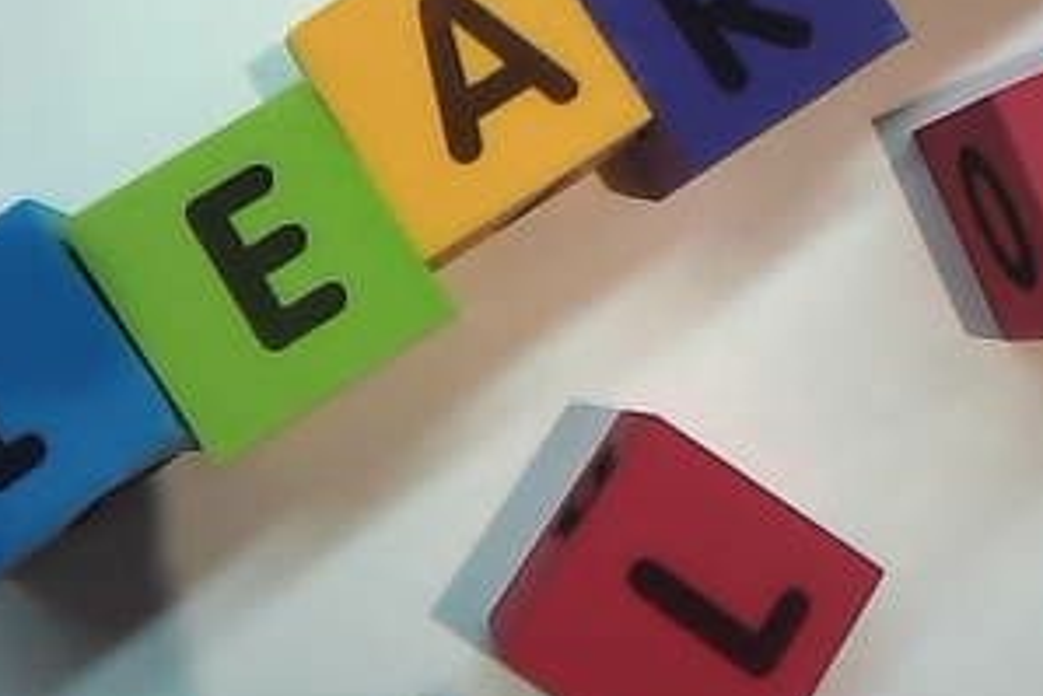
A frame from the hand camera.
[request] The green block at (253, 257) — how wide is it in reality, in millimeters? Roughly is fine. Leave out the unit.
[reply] 48
